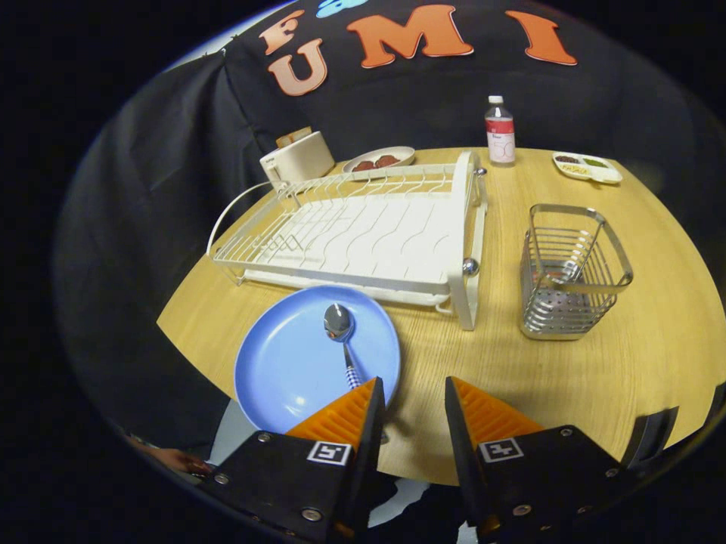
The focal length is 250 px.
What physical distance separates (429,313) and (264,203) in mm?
692

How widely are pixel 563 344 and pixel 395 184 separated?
0.43 metres

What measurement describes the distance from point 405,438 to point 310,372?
0.392 feet

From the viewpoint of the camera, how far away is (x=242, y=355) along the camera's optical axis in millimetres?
247

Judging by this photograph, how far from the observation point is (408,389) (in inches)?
7.50

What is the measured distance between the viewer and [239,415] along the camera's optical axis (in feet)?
3.07

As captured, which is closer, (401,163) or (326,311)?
(326,311)

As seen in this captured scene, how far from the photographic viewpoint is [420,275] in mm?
272

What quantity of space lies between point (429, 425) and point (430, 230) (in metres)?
0.27

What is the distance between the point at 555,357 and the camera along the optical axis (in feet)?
0.49

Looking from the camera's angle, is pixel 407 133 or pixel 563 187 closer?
pixel 563 187

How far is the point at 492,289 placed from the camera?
22.6 centimetres

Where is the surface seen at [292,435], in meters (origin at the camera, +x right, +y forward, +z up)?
(-0.034, 0.078, -0.076)

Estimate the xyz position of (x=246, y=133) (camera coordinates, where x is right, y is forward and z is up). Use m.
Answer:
(-0.555, 0.836, 0.692)

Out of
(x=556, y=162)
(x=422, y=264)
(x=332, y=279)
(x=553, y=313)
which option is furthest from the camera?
(x=556, y=162)

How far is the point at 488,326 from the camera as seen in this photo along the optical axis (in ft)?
0.65

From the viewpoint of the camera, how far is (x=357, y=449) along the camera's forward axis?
0.07 meters
